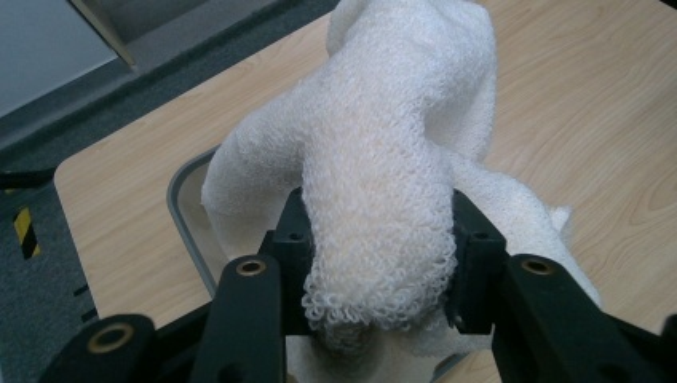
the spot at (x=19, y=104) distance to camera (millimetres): 1202
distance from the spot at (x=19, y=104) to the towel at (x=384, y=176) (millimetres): 1614
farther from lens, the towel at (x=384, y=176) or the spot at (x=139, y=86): spot at (x=139, y=86)
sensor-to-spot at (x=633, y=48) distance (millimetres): 438
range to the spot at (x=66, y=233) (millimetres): 1095
